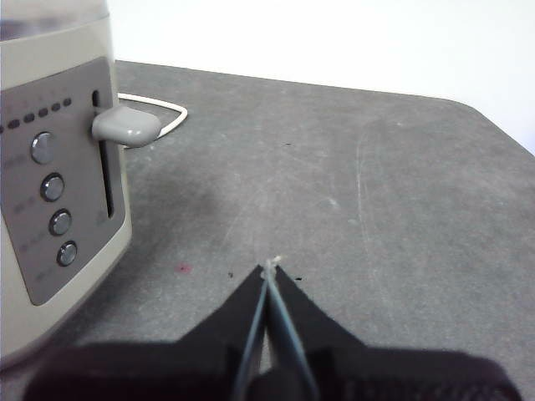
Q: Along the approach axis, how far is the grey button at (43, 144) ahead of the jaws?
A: Approx. 5.0 centimeters.
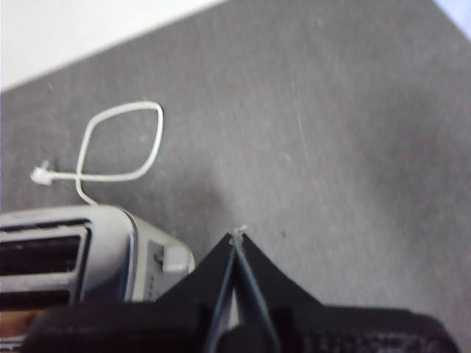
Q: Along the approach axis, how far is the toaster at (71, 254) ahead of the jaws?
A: Approx. 16.7 centimeters.
